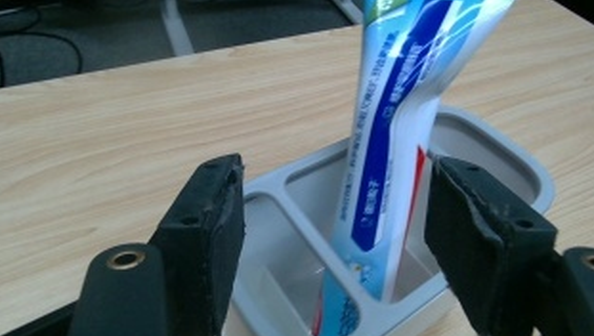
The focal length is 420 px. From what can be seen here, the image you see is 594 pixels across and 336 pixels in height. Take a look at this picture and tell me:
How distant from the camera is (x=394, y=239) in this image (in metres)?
0.18

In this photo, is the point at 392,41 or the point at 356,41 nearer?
the point at 392,41

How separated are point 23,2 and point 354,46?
1649 mm

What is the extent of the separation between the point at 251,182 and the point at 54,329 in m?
0.11

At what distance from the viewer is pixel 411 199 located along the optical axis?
0.19 meters

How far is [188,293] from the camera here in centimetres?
7.4

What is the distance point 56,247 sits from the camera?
267 millimetres

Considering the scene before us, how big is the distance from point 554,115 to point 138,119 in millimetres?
391

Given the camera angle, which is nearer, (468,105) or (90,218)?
(90,218)

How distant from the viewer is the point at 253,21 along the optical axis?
1.64 meters

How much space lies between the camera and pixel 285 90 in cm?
39.1

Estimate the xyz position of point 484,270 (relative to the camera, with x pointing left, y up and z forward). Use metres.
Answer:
(-0.035, -0.019, 0.077)

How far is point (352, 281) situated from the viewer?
0.15m

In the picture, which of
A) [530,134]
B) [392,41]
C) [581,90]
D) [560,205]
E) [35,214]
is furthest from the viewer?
[581,90]

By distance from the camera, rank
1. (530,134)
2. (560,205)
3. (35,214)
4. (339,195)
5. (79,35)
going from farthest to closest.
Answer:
(79,35), (530,134), (560,205), (35,214), (339,195)

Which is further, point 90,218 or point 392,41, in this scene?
point 90,218

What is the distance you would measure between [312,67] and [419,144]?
258 millimetres

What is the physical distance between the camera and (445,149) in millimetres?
221

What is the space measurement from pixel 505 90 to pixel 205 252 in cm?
43.0

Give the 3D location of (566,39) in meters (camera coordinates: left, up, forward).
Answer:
(-0.331, 0.159, 0.505)

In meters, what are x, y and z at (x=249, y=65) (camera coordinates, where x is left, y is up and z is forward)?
(0.047, 0.101, 0.411)

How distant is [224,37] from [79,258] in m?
1.41

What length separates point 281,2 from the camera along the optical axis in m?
1.76
